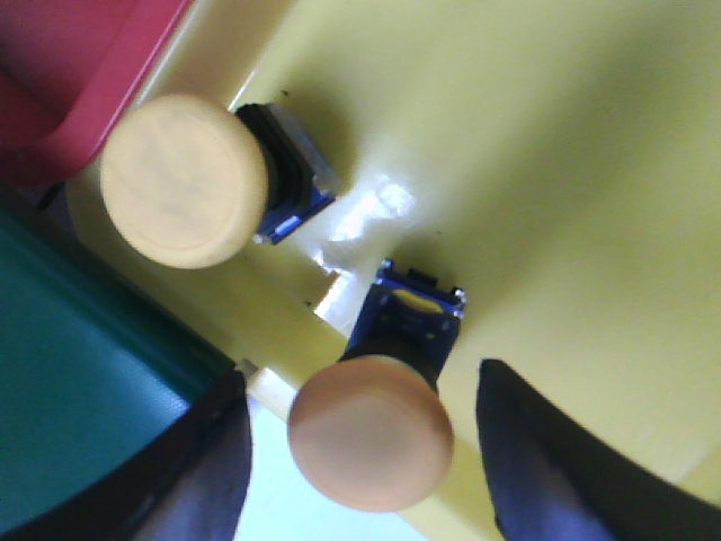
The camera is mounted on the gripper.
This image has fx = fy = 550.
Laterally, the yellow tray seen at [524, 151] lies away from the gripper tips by 5.1 centimeters to the right.
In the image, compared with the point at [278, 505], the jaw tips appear higher.
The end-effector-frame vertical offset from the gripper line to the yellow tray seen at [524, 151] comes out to 4.0 centimeters up.
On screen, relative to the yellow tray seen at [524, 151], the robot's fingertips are lower.
